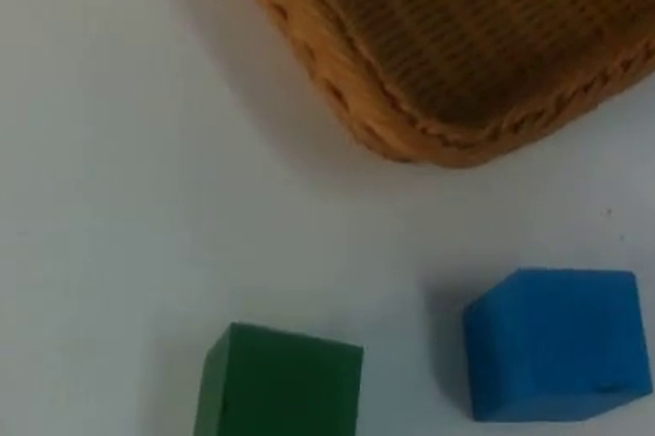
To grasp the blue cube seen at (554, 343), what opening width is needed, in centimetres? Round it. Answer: 7 centimetres or so.
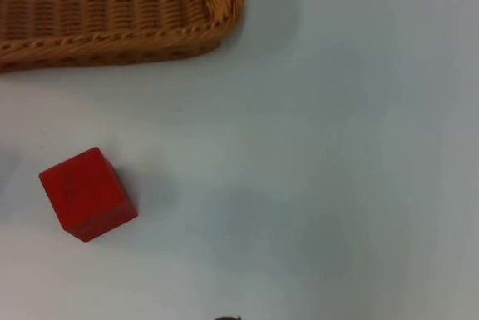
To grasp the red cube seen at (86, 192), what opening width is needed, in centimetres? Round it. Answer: 5 centimetres or so.
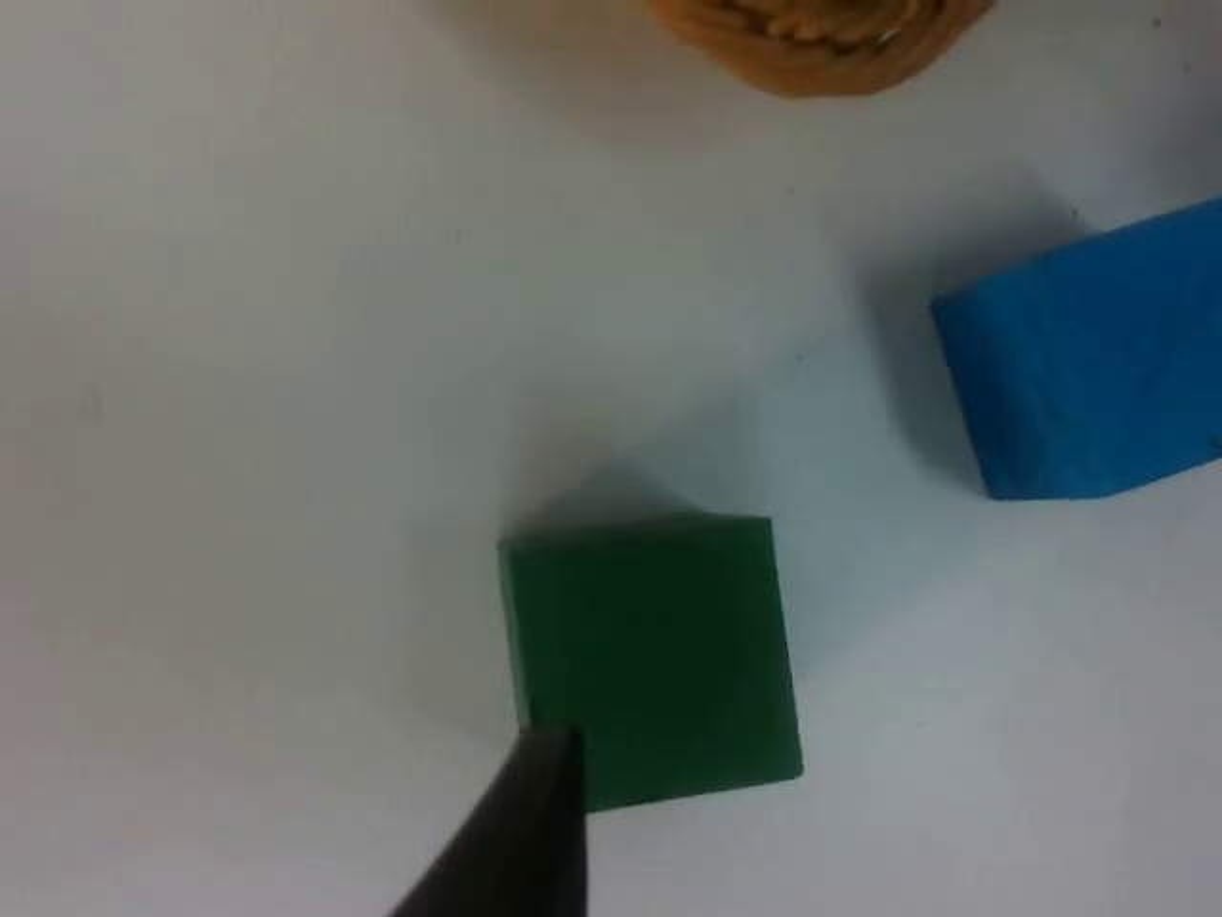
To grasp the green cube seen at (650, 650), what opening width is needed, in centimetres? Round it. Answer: 5 centimetres or so.
